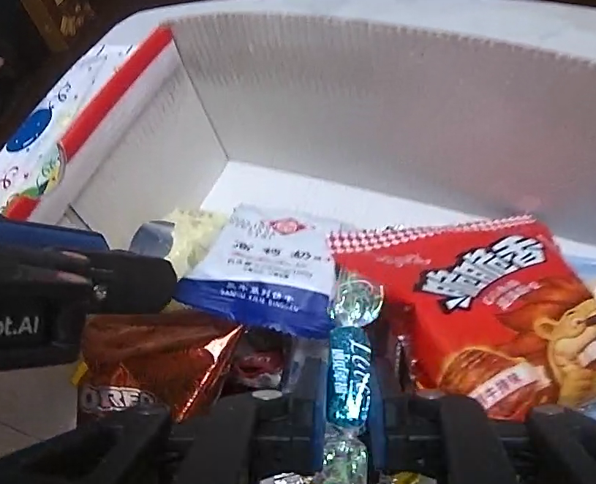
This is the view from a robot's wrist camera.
is the camera less than 10 cm away from point column 543, row 260
Answer: No
From point column 440, row 77, how far is point column 558, row 36?
Answer: ~19.1 cm
depth of point column 440, row 77
Answer: ~21.3 cm
hey which is further back, point column 112, row 7 or point column 308, row 232
Answer: Point column 112, row 7
How far is point column 543, row 260 located from point column 308, row 232?
Answer: ~9.9 cm
Checking: how far is point column 558, row 36 from my camera right now?
Answer: ~33.6 cm
Let me know the depth of point column 368, row 91.
Answer: ~23.9 cm
Estimate the camera's range to point column 358, row 243.
Answer: ~22.5 cm
